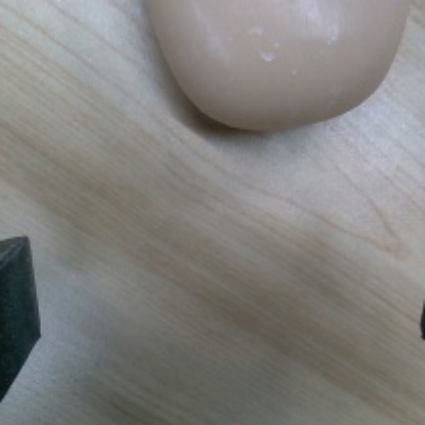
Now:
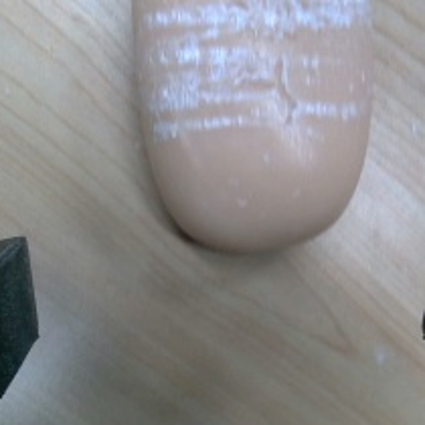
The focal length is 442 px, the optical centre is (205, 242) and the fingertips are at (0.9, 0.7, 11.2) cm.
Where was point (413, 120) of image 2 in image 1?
out of view
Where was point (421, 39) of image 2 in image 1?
out of view
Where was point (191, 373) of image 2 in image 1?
[224, 287]
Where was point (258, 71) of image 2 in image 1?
out of view
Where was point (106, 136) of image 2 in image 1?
[105, 19]
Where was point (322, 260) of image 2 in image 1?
[361, 143]
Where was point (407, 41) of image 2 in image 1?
out of view
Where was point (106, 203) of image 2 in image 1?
[109, 96]
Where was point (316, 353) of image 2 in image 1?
[363, 255]
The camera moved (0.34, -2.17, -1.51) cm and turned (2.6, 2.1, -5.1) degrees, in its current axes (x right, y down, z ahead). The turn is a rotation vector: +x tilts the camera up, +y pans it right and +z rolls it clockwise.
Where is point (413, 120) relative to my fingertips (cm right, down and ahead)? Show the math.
In image 1: out of view, so can't triangulate
Depth ≈ 12.8 cm
Right of the camera = (x - centre x) × depth / focal length = (413 - 205) × 12.8 / 442 = 6.0 cm
Down from the camera = (y - centre y) × depth / focal length = (120 - 242) × 12.8 / 442 = -3.5 cm
From the fingertips = (right, down, depth) - fingertips = (6.0, -3.5, 12.8) - (0.9, 0.7, 11.2) = (5.1, -4.2, 1.6) cm
Is that point where the fingertips would close? no
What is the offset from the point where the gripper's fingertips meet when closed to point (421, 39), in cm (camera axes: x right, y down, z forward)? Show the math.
In image 1: out of view, so can't triangulate
Depth ≈ 12.5 cm
Right of the camera = (x - centre x) × depth / focal length = (421 - 205) × 12.5 / 442 = 6.1 cm
Down from the camera = (y - centre y) × depth / focal length = (39 - 242) × 12.5 / 442 = -5.7 cm
From the fingertips = (right, down, depth) - fingertips = (6.1, -5.7, 12.5) - (0.9, 0.7, 11.2) = (5.2, -6.4, 1.3) cm
Is that point where the fingertips would close? no
